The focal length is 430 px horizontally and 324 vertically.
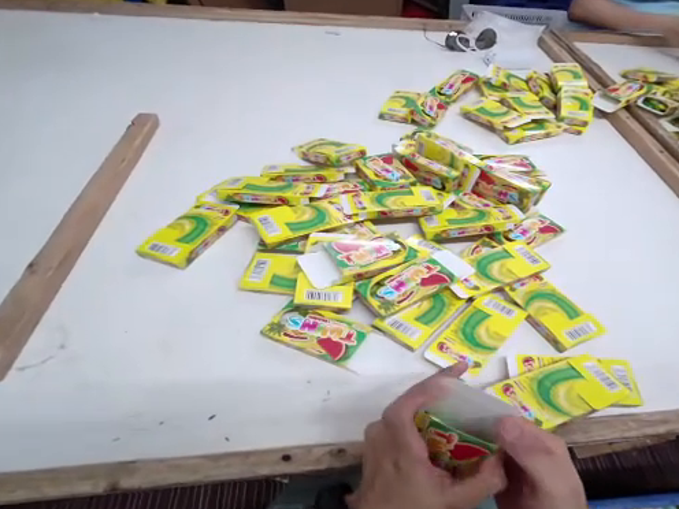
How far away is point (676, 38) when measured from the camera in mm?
913

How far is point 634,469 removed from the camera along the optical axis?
2.997 ft

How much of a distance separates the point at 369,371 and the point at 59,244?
1.246 ft

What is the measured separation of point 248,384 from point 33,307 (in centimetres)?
23.0

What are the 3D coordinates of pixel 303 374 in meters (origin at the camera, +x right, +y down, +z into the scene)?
(-0.030, 0.148, 0.407)

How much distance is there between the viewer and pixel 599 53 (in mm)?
941

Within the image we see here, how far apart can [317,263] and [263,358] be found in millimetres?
131

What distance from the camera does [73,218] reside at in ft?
1.76

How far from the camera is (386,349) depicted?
1.352ft

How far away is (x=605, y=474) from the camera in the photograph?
901 millimetres

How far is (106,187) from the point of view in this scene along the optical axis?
57.0cm

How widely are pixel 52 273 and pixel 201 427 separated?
26.0 centimetres

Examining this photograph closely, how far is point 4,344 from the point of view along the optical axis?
422 millimetres

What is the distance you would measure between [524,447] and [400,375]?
0.17 m

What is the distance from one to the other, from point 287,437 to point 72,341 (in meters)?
0.24

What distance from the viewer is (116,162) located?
23.52 inches

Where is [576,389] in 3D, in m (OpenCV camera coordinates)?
(0.206, 0.155, 0.346)

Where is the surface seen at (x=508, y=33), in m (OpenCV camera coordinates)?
(0.407, -0.698, 0.969)
